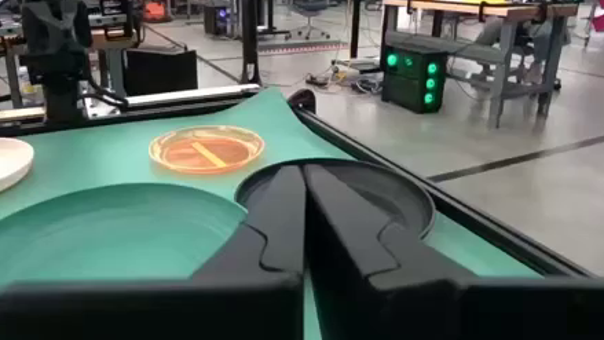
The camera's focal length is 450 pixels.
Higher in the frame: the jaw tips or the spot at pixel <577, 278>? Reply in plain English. In the frame, the jaw tips appear higher than the spot at pixel <577, 278>.
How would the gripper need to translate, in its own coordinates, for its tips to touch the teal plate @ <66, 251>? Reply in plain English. The three-part move needed to put the fingertips on the teal plate @ <66, 251> is 183 mm to the left, 197 mm down and 235 mm forward.
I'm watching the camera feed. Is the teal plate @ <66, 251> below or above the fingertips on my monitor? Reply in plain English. The teal plate @ <66, 251> appears below the fingertips in the photo.
